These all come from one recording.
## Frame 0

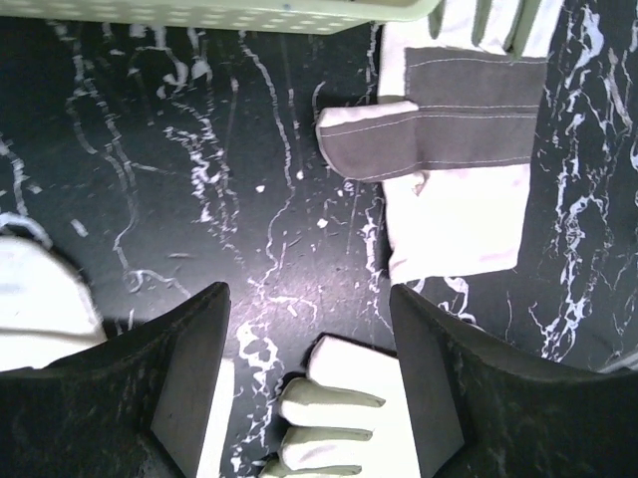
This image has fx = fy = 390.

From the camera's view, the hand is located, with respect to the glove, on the left.
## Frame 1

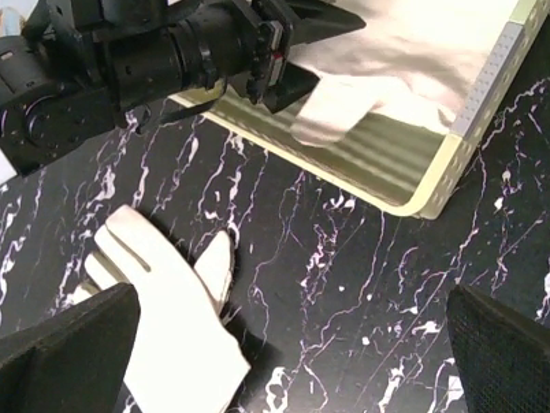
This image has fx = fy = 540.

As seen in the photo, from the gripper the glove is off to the left.
